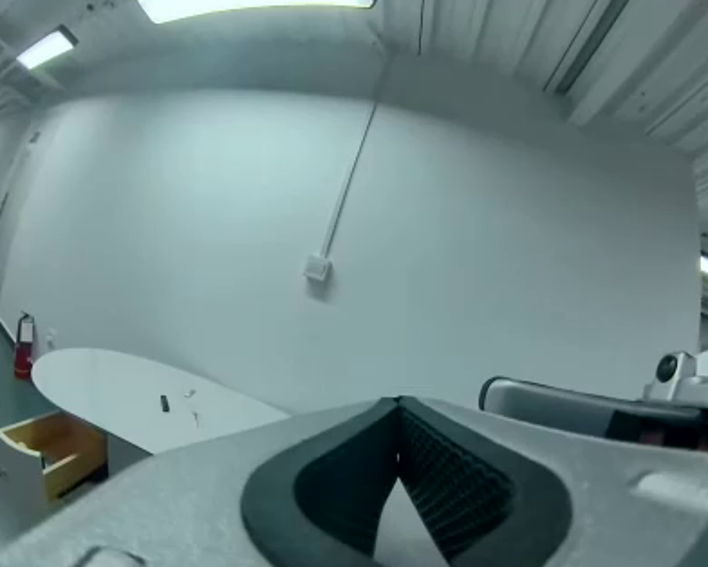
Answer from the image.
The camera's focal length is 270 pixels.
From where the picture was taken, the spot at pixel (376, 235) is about 110.3 cm away.
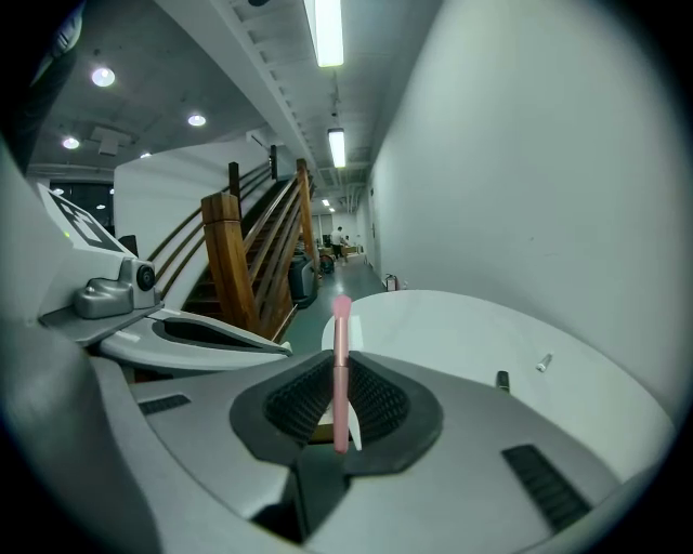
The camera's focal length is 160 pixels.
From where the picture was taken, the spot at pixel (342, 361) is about 10.5 cm away.
